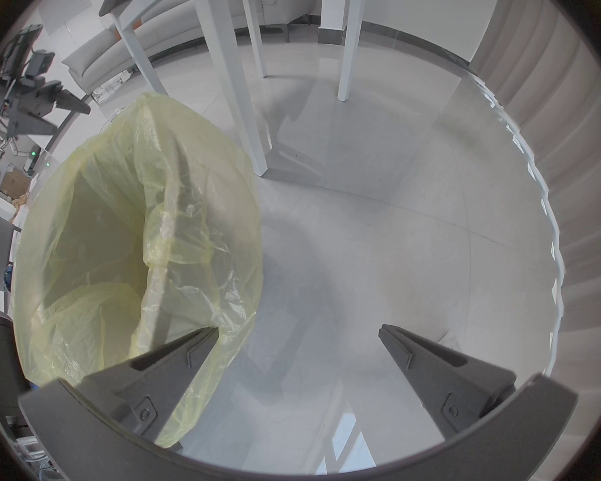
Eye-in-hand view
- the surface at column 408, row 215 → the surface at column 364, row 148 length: 7.4 in.
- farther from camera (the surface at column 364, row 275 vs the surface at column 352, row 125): The surface at column 352, row 125.
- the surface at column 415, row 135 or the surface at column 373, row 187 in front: The surface at column 373, row 187.
